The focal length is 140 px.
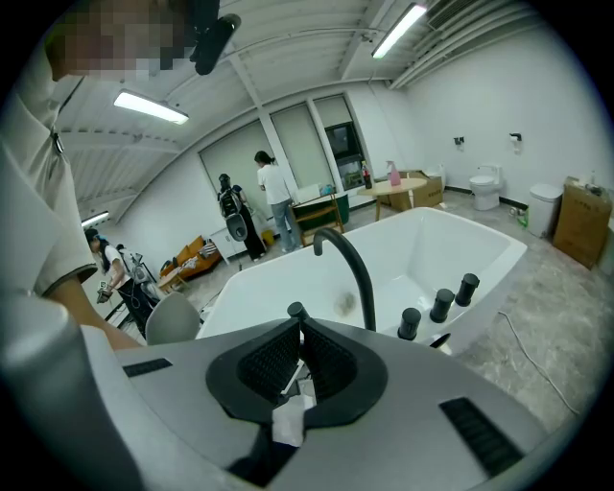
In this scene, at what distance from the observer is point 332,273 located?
3.071 feet

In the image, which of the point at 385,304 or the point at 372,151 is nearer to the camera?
the point at 385,304

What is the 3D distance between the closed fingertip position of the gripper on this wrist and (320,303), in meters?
0.926

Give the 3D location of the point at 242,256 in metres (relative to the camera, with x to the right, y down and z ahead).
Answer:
(-1.358, 0.216, 2.990)

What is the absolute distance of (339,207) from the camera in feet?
7.717

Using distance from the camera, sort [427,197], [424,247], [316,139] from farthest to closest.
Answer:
[316,139], [427,197], [424,247]

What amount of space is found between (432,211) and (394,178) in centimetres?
41.7

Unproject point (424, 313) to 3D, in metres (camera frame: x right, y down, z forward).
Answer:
(0.318, 0.178, 0.303)

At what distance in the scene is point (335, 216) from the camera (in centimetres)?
238.0

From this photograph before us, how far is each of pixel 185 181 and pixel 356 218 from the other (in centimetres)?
376.6

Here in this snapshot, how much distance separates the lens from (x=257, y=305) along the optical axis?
3.120ft

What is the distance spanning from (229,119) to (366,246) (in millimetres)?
3238

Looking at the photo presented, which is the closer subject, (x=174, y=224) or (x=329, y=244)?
(x=329, y=244)

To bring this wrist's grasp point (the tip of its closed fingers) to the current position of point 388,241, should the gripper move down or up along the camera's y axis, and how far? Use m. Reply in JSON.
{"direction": "up", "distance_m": 0.089}

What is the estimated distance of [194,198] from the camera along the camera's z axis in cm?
271.0

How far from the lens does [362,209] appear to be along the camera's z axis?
9.844 feet

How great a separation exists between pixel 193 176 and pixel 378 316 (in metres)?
3.896

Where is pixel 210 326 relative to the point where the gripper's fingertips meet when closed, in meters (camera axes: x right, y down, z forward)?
(-0.467, 0.349, 0.493)

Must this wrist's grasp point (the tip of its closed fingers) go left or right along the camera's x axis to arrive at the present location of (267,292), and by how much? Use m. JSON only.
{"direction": "left", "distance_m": 0.254}

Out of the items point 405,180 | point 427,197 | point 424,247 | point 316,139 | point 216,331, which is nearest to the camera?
point 216,331

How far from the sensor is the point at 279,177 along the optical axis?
1911mm

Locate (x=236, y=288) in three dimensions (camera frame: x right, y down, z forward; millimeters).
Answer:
(-458, 278, 899)

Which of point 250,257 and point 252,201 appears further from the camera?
point 252,201

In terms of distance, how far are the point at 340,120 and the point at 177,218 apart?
433.3 cm

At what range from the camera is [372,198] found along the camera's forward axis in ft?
9.946

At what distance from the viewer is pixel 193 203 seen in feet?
9.013

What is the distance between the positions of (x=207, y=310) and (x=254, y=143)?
3.071m
